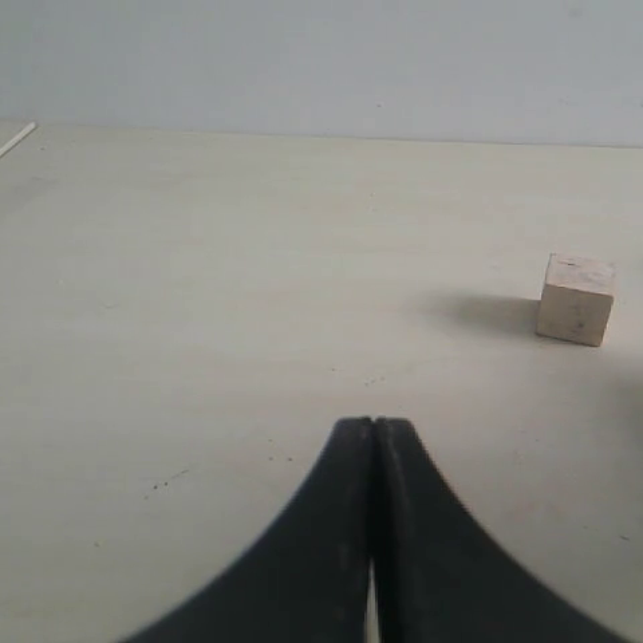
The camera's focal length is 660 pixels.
the small cube seen at (578, 299) camera distance (centimetres): 39.5
required jaw opening for the small cube seen at (578, 299) (centimetres): 4.0
